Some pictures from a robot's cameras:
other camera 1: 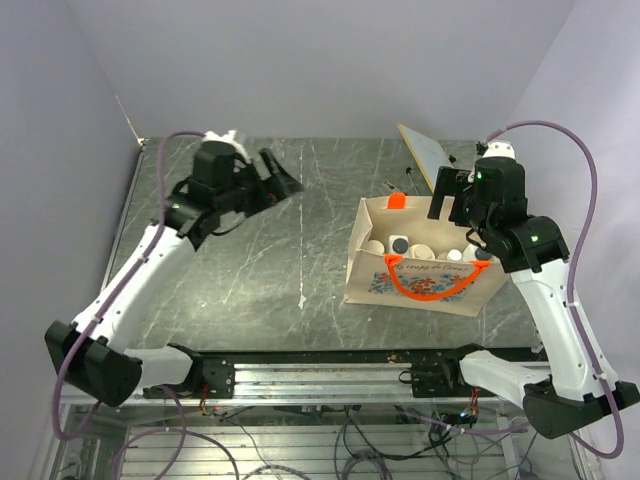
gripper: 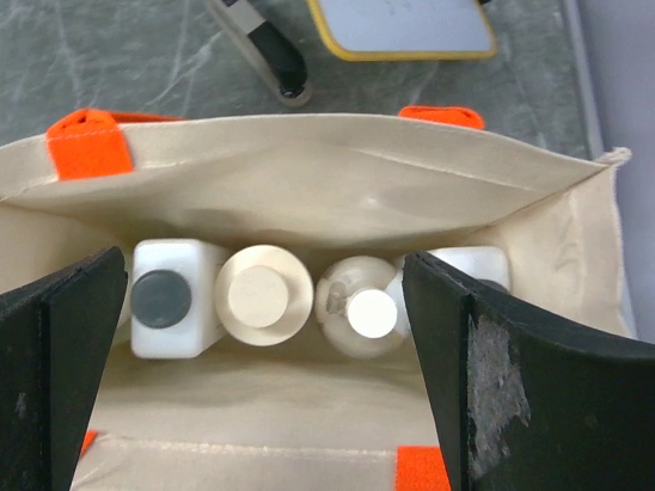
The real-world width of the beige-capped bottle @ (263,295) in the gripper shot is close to 66 mm.
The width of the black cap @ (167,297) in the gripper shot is 35 mm.
